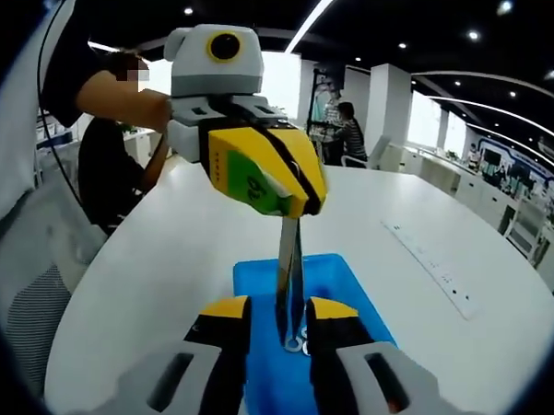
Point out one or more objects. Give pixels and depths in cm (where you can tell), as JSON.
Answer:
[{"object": "washer", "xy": [294, 340]}, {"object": "container", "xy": [345, 281], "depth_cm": 19.4}, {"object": "tweezers", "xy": [290, 271]}]

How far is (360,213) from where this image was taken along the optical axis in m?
0.43

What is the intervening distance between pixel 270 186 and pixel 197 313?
0.639 ft

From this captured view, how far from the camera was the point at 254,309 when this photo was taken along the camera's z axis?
0.642 feet

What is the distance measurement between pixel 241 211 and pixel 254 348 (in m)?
0.28

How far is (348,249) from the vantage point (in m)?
0.30

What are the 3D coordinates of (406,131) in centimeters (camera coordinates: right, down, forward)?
(288.0, -173.6, 341.9)

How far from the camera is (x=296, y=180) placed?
6.6cm

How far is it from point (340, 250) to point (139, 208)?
1.452 feet

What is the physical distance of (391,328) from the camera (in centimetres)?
16.8

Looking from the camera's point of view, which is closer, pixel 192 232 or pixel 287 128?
pixel 287 128

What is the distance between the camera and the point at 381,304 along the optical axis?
203 mm

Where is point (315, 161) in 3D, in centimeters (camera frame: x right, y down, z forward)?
(1.6, -2.0, 8.0)

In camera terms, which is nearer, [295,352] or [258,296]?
[295,352]

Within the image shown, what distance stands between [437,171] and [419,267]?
9.583 ft

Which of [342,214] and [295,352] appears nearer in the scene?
[295,352]

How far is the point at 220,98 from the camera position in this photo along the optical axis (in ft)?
0.44

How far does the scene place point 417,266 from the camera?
26.2cm
